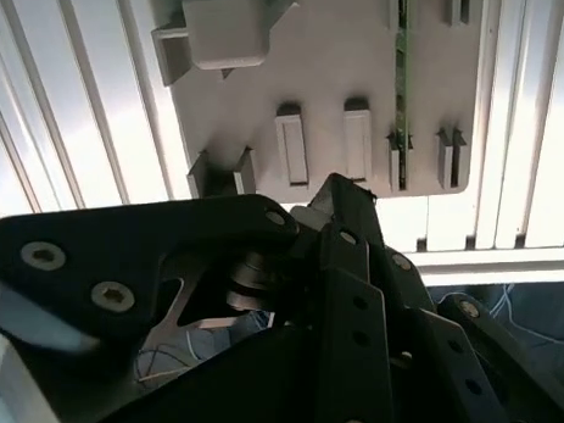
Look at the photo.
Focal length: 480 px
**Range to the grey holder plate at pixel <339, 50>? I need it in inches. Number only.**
12.5

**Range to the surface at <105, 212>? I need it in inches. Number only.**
3.6

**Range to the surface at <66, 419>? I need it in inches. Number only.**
2.7

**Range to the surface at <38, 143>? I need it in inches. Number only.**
15.1

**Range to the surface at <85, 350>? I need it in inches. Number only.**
2.8

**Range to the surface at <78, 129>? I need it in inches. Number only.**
14.7

